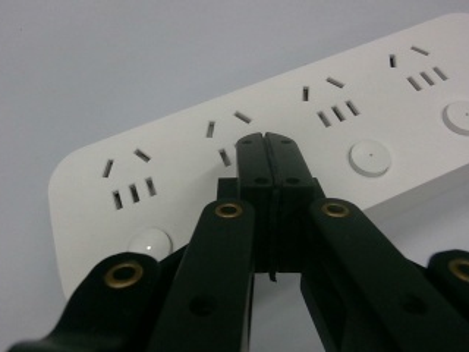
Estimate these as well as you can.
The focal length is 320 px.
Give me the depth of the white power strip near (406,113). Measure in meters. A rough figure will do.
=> 0.13 meters.
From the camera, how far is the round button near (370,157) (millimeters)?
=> Estimated at 117 millimeters.
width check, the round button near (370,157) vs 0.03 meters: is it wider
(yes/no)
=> No.
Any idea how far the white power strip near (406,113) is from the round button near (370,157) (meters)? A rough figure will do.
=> My estimate is 0.03 meters.
